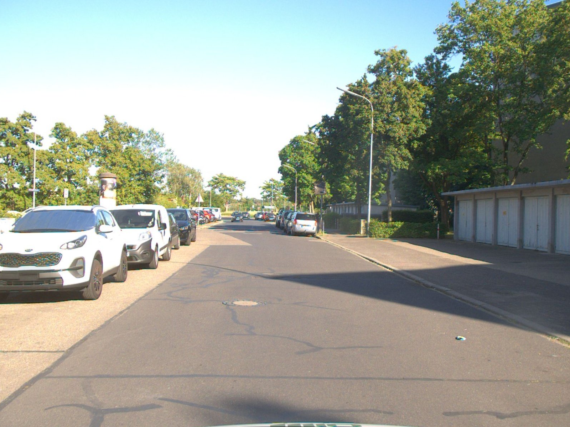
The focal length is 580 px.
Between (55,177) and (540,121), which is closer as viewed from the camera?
(540,121)

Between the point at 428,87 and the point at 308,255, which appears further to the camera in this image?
the point at 428,87

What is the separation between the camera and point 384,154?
127ft

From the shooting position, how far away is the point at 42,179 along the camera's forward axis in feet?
163

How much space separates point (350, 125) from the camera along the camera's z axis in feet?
122

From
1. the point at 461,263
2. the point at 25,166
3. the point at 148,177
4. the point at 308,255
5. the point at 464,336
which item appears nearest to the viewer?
the point at 464,336

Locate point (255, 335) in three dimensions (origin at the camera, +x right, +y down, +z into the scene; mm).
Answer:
(-374, 1479, 7320)

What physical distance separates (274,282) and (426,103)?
97.3 ft

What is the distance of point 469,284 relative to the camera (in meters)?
13.6

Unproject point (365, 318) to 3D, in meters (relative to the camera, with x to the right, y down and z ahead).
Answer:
(1.21, 1.50, 8.63)

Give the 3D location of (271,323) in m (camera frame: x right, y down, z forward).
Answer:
(-0.18, 1.46, 8.03)

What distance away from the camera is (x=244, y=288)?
11.5 m

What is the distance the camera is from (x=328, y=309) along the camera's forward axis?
9.31m

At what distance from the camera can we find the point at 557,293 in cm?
1187

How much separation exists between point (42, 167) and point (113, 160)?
21.1ft

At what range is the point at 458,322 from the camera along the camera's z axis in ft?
28.2

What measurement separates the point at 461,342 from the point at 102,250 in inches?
256

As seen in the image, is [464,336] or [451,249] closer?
[464,336]

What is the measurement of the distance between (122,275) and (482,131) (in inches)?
1107

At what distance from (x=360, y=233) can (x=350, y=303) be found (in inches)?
1200

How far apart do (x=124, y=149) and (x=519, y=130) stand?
39.6 metres

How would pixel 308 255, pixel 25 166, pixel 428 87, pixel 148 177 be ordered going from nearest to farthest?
pixel 308 255
pixel 428 87
pixel 25 166
pixel 148 177

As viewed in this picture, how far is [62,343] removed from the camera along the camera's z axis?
6.61 m
